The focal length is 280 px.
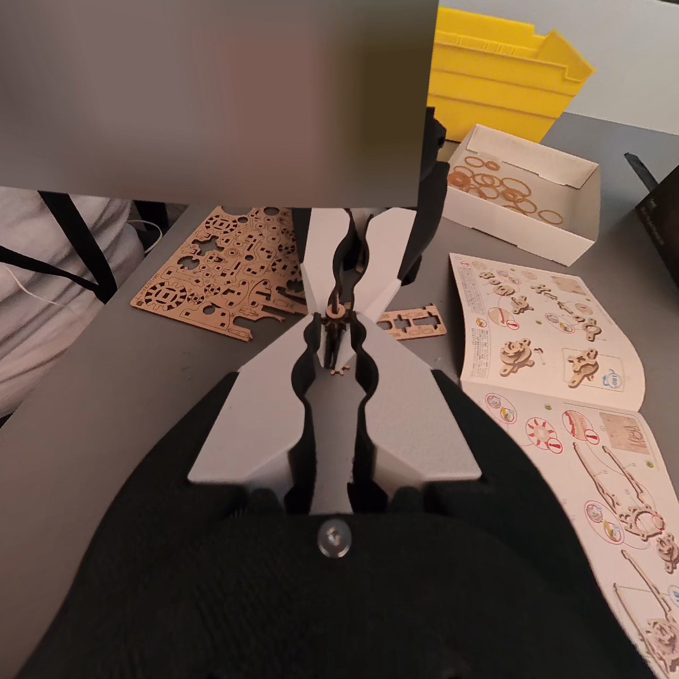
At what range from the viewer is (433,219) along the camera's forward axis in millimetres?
161

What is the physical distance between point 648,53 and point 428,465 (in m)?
3.345

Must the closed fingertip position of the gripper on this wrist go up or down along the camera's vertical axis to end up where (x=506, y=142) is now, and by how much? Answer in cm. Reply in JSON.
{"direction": "up", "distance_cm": 26.2}

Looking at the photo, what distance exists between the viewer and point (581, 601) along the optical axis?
0.150 feet

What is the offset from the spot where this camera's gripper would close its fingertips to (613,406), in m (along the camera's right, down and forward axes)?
(0.216, 0.065, 0.070)

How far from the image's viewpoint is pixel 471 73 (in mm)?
363

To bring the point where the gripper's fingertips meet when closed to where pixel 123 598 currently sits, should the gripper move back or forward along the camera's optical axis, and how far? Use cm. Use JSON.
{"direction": "back", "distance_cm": 11.0}

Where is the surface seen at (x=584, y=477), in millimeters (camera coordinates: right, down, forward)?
(164, 93, 191)

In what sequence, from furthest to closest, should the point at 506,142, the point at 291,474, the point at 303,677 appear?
the point at 506,142 > the point at 291,474 > the point at 303,677

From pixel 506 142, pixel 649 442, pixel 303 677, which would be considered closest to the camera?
pixel 303 677

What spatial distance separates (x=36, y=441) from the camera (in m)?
0.170

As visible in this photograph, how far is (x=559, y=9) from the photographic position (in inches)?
71.74

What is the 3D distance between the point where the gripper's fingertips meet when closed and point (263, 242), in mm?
164

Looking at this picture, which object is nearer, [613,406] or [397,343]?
[397,343]

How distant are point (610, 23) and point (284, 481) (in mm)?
3221

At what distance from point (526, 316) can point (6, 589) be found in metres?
0.365

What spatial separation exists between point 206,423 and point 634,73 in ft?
11.073

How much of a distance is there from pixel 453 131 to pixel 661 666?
1.809ft

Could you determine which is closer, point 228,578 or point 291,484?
point 228,578

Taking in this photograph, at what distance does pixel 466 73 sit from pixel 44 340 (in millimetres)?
555

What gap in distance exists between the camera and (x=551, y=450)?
0.198 m

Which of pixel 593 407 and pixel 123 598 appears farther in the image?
pixel 593 407

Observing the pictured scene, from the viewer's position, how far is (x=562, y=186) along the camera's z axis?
0.397 meters

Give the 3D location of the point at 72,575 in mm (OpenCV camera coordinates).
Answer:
(-132, 117, 141)

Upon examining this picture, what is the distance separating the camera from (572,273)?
11.95 inches

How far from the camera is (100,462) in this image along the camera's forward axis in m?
0.168

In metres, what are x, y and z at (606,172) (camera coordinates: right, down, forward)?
(0.410, -0.257, 0.437)
